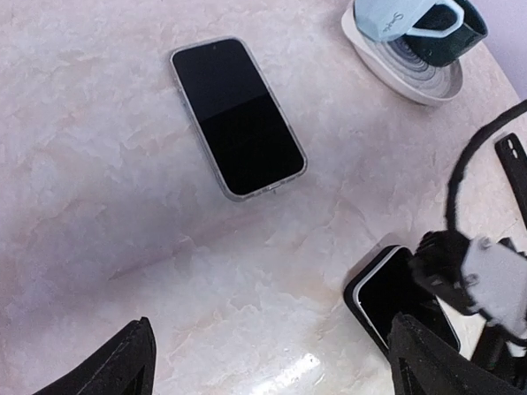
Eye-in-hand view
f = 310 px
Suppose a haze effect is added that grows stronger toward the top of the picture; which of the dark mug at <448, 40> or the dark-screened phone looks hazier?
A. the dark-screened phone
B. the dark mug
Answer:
B.
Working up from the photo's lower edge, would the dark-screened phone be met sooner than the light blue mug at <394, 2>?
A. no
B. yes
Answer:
B.
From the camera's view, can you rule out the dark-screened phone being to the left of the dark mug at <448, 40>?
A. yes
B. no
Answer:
B.
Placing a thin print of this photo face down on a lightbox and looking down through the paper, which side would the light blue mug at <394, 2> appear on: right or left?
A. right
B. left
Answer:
B.
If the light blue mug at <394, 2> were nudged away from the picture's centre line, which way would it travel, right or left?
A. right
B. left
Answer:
A.
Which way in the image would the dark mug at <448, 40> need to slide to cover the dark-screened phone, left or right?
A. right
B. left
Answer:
B.
